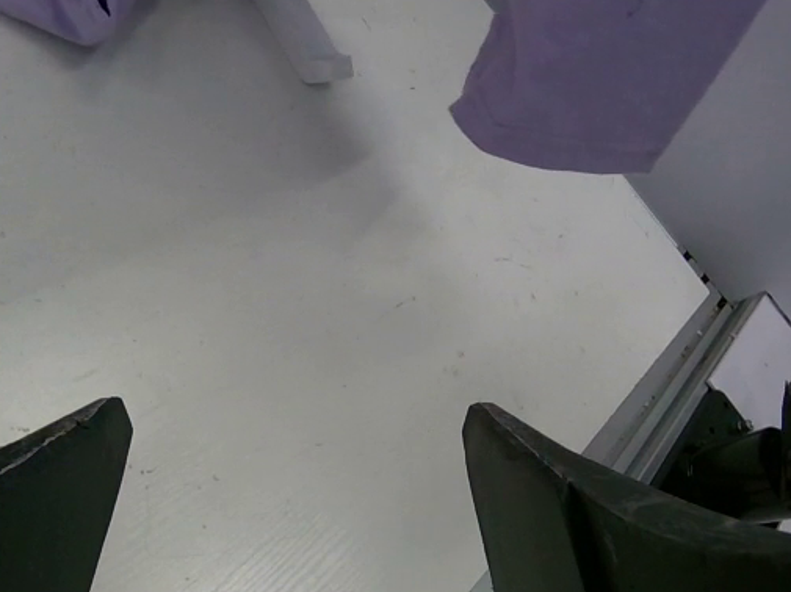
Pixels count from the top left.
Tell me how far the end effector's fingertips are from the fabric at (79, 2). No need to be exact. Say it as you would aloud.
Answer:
thirty centimetres
